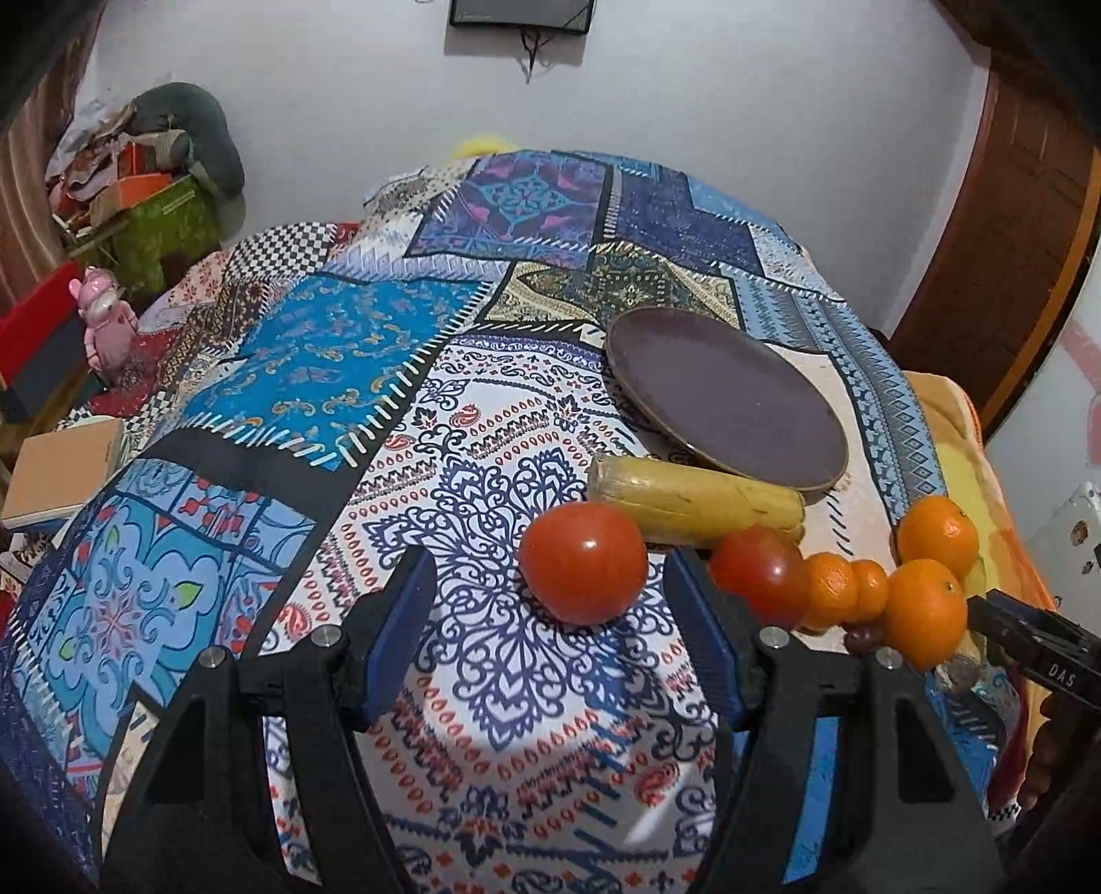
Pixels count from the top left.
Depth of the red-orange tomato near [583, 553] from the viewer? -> 13.7 cm
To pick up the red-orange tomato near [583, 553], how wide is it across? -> 4.3 cm
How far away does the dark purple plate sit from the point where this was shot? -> 28.7 cm
